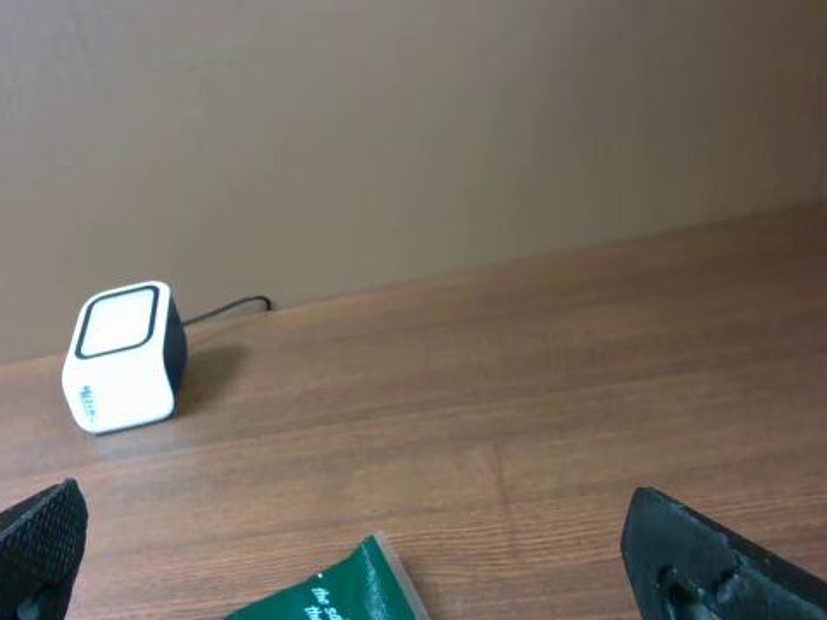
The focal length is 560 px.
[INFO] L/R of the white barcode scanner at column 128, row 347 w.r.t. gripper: left
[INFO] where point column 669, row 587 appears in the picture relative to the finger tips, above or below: below
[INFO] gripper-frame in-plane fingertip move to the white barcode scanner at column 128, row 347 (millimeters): 194 to the left and 155 down
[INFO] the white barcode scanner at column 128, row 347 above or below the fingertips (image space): above
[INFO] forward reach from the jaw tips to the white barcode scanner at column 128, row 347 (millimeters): 342
